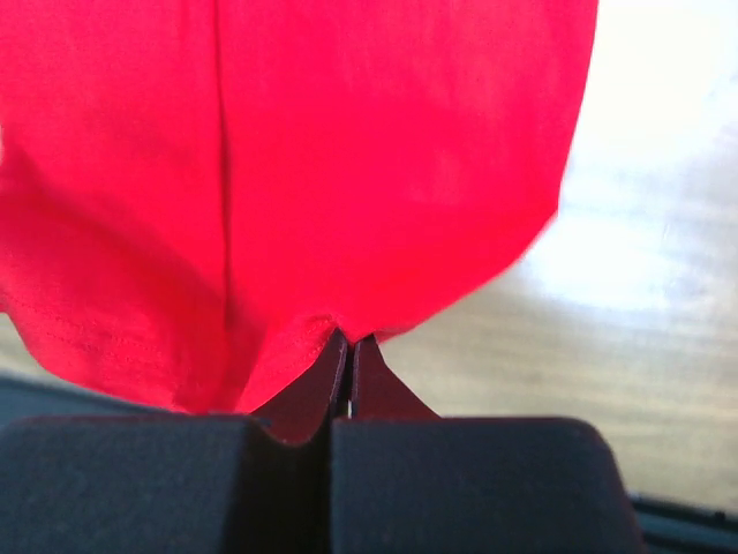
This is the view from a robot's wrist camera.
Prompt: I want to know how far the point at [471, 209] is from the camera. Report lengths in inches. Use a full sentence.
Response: The camera is separated from the point at [471, 209] by 7.5 in.

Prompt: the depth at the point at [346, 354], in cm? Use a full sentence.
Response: From the viewpoint of this photo, the point at [346, 354] is 12.0 cm away.

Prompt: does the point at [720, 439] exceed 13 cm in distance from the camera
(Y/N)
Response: Y.

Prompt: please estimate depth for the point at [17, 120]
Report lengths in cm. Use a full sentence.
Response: From where the picture was taken, the point at [17, 120] is about 20.3 cm away.

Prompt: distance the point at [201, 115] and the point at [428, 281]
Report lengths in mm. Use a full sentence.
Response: The actual distance between the point at [201, 115] and the point at [428, 281] is close to 120 mm.

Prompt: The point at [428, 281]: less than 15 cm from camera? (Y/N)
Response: N.

